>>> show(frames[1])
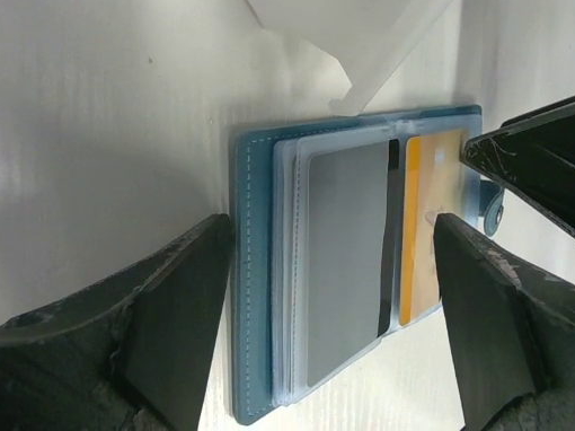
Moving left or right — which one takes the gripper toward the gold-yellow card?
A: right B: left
A
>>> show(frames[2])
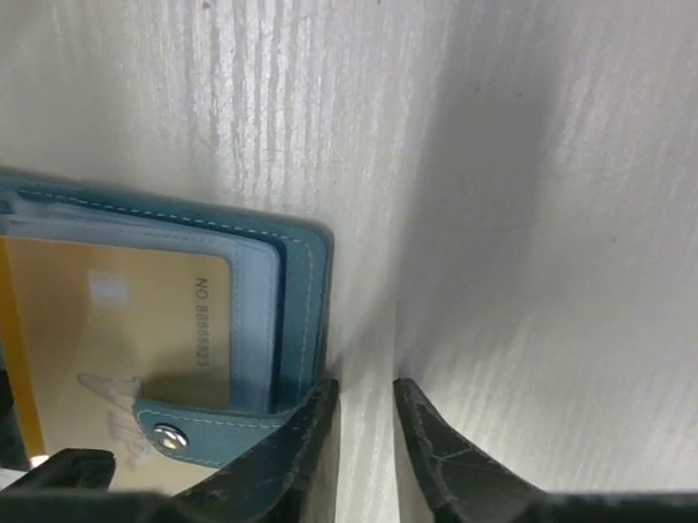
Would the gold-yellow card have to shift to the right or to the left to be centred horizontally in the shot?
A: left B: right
B
